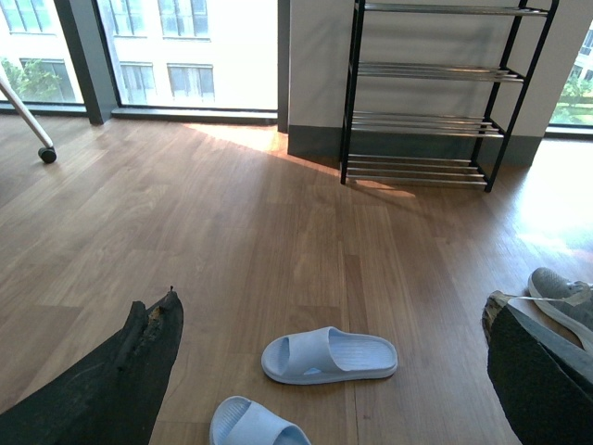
<question>Pixel [438, 302] — depth?</question>
<answer>783 mm</answer>
<question>Give me the depth of the sandals at [329, 354].</question>
<answer>613 mm</answer>
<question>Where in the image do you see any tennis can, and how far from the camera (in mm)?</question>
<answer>no tennis can visible</answer>
<question>how far pixel [121, 236] from pixel [499, 31]</question>
<answer>1274 mm</answer>
